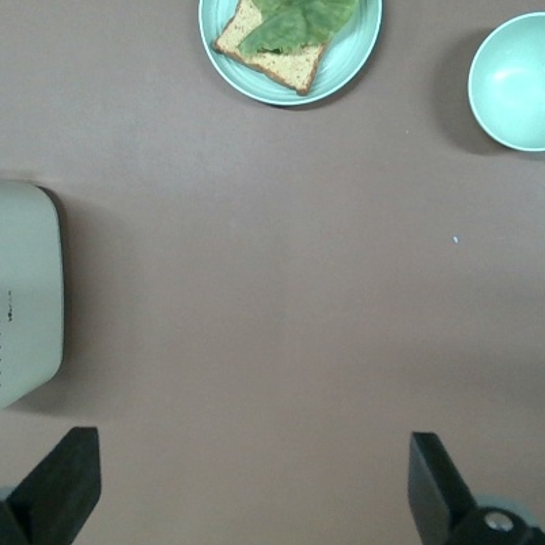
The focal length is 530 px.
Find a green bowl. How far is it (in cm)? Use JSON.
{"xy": [538, 78], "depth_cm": 56.3}
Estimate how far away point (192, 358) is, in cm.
65.3
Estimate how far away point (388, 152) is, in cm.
60.0
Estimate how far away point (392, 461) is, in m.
0.64
